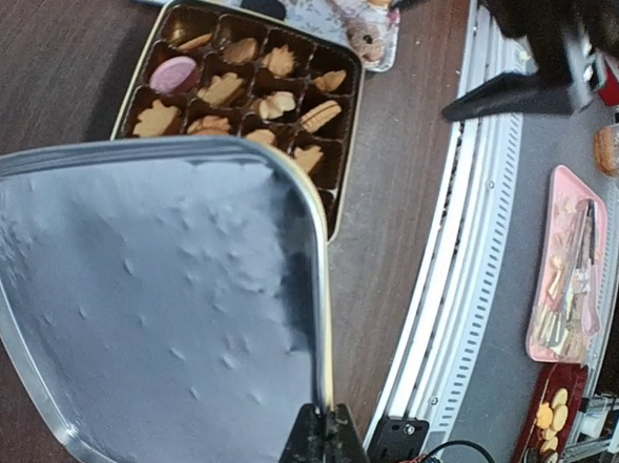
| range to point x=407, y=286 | 36.1 cm. |
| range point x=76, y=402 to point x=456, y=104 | 27.2 cm. |
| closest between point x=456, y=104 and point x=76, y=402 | Point x=76, y=402. |
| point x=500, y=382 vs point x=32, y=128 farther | Point x=500, y=382. |
